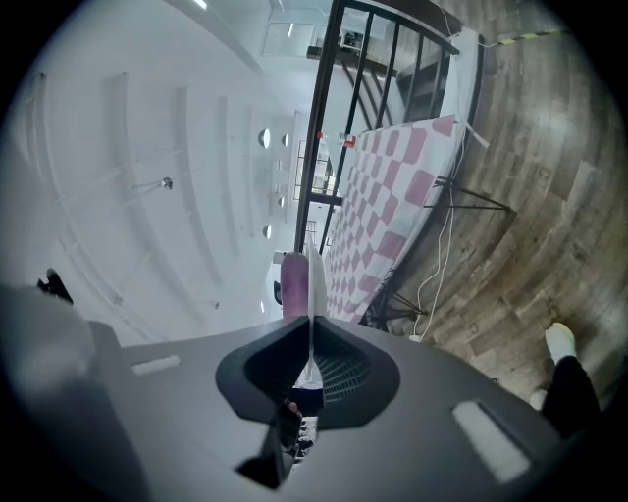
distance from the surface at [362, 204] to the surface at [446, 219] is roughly 83.3 centimetres
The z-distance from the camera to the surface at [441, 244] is 95.1 centimetres.
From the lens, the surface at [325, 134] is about 68.3 centimetres away.
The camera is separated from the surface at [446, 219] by 90.2 centimetres.
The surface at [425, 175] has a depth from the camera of 28.8 centimetres.
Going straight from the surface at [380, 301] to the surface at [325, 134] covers 159.6 centimetres.
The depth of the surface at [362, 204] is 63.8 centimetres.
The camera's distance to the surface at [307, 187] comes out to 101.2 centimetres.
